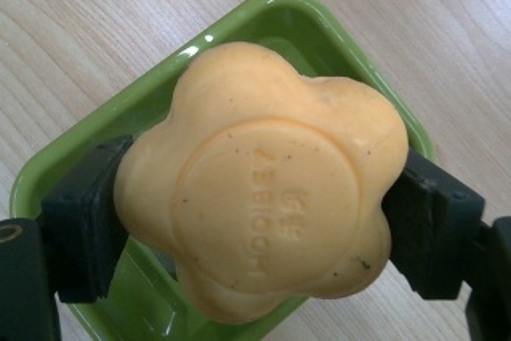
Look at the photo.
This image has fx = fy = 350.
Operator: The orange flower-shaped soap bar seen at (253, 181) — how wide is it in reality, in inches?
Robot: About 2.3 inches.
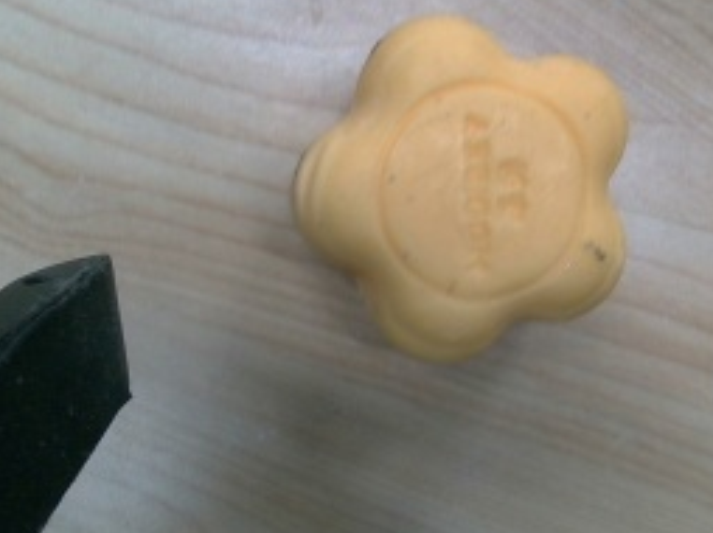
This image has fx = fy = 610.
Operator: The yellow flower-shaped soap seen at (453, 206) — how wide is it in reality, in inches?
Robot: About 2.3 inches.
